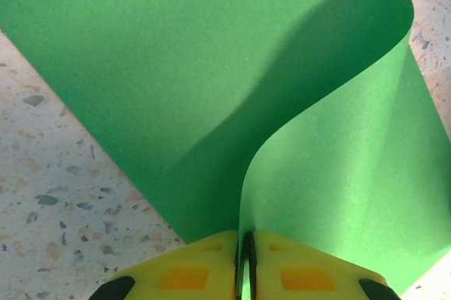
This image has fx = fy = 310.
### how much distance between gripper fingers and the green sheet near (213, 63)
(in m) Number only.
0.055

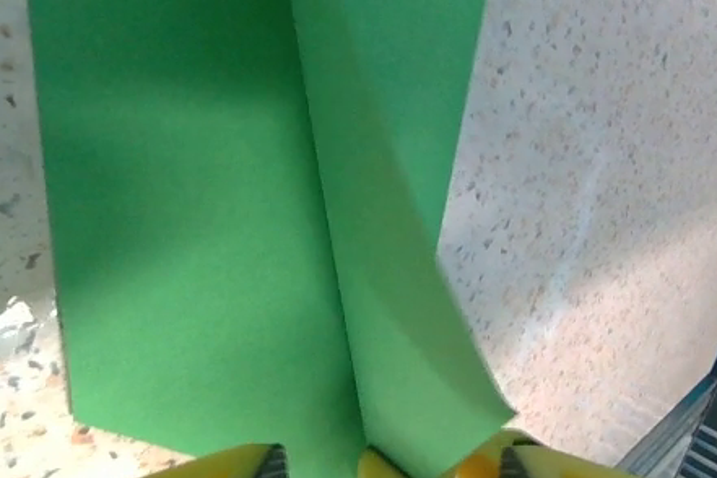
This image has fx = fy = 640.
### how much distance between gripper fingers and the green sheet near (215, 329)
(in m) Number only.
0.053

